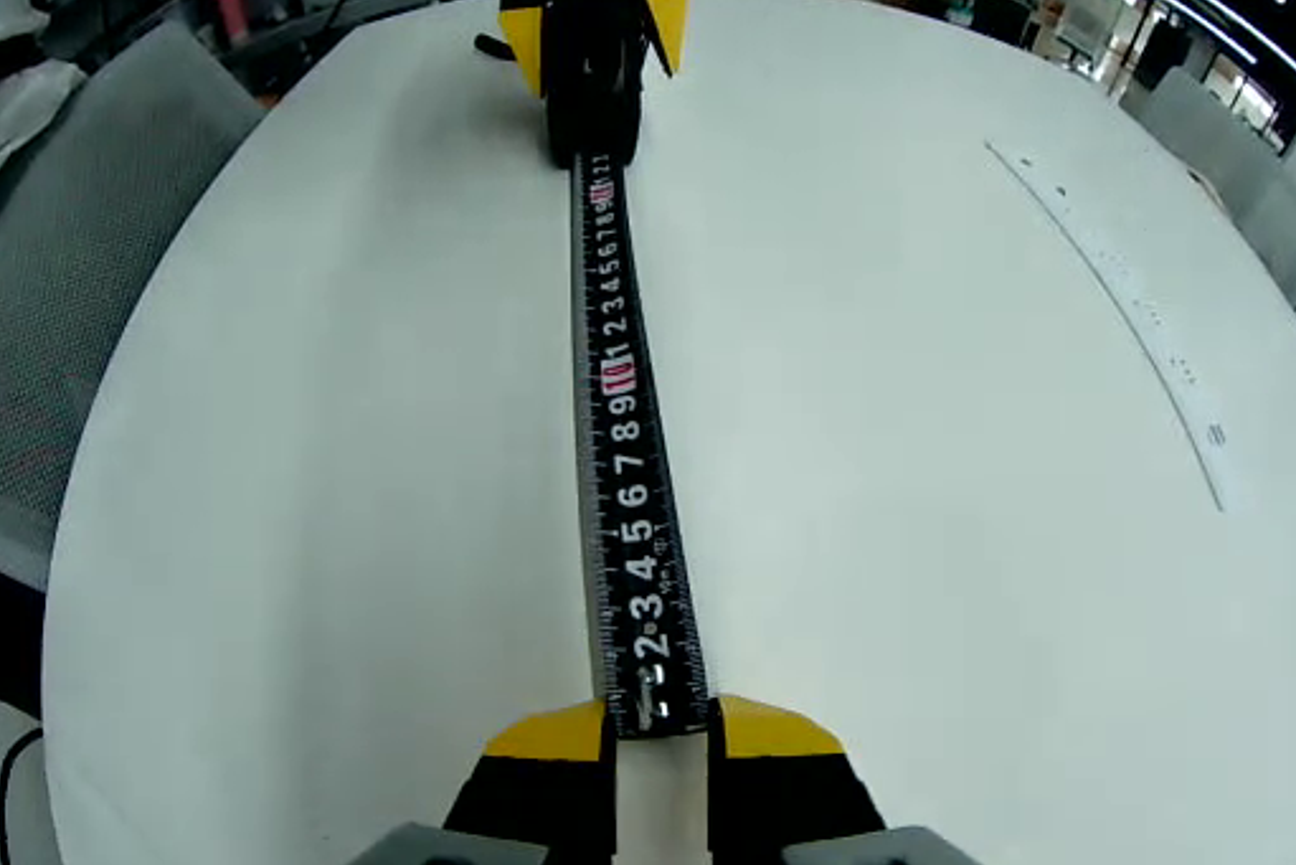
the black tape measure at 655,693 distance from lens (cm): 11
